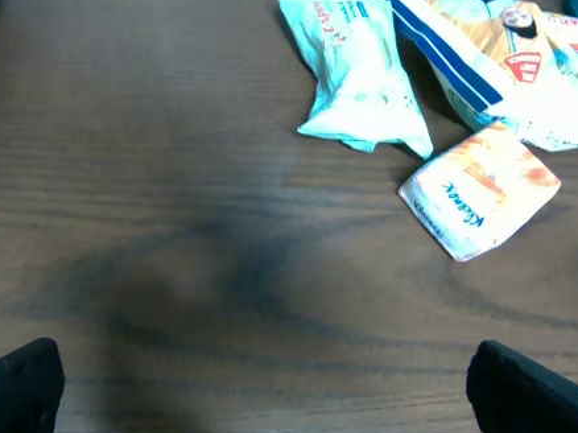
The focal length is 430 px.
- How far apart sideways are the gripper tips and the tissue packet, and in what direction (centimetres)?
- Should be 12.1 centimetres to the right.
- Is the tissue packet beyond where the jaws end up after a 20 centimetres advance along their pointing direction?
- No
